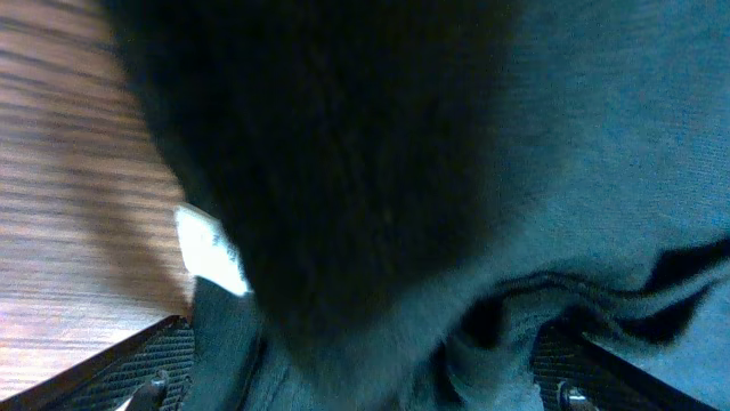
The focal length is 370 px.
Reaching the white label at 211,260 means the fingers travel 3.6 centimeters left, 2.2 centimeters up and 0.3 centimeters forward.
